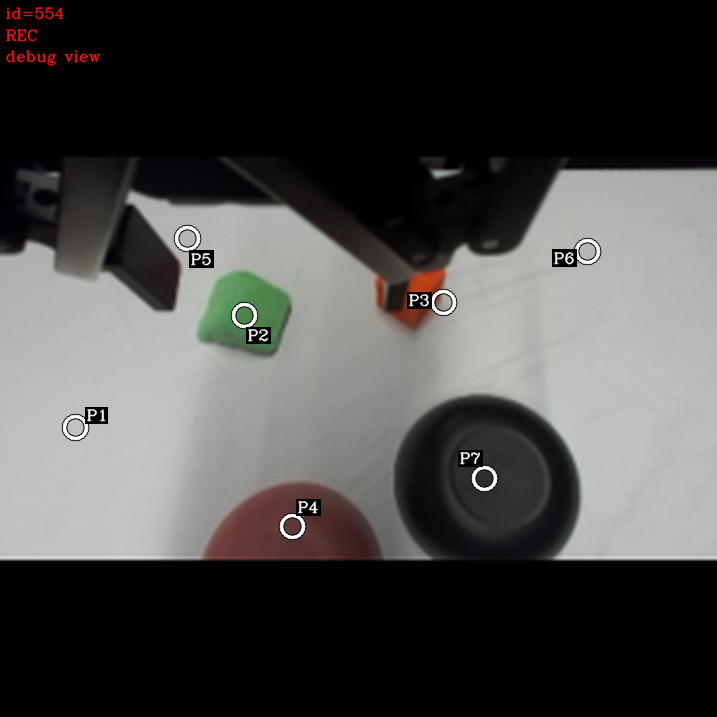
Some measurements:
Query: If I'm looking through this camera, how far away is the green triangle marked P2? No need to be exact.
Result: 17in
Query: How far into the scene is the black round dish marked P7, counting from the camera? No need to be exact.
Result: 13in
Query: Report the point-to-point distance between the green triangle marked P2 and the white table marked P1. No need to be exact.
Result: 9in
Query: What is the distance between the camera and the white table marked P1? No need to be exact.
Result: 17in
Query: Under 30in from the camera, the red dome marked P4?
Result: Yep
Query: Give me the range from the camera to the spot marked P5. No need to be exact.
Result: 21in
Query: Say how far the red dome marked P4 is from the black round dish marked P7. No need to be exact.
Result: 7in
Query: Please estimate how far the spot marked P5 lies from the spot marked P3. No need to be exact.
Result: 14in
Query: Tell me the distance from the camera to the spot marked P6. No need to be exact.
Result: 18in
